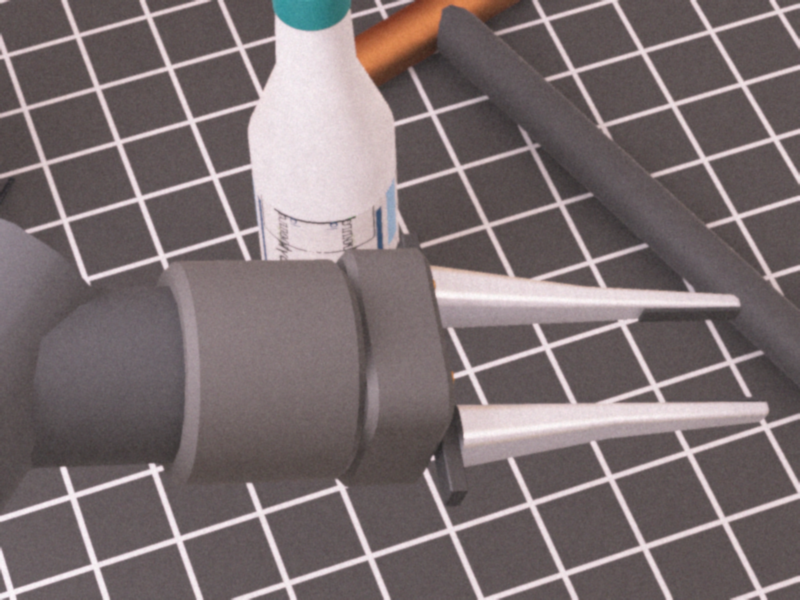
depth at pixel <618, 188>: 1112 millimeters
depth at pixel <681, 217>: 1098 millimeters
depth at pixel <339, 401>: 742 millimeters
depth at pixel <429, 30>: 1173 millimeters
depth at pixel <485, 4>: 1185 millimeters
